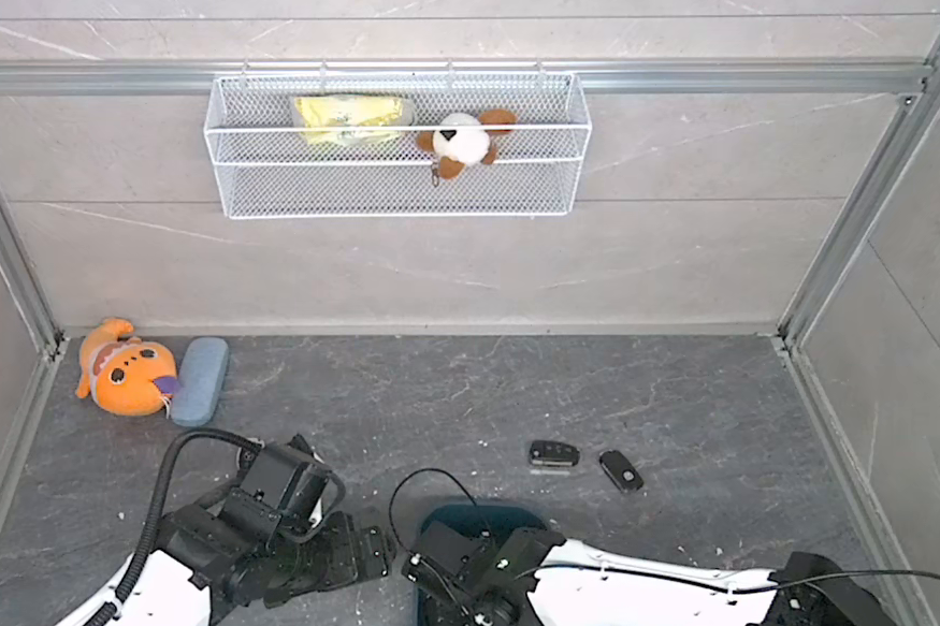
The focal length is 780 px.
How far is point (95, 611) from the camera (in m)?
0.508
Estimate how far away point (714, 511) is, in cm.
102.9
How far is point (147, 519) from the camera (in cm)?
102.3
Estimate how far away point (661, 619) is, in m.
0.535
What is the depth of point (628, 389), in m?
1.167
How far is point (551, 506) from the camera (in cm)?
103.3
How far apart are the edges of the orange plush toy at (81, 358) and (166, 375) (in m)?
0.124
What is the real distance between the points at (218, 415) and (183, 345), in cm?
13.5
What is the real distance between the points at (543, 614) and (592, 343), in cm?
69.1
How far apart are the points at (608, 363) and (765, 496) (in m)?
0.290
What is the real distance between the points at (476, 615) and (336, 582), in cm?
14.0
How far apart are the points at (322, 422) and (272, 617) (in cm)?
29.9
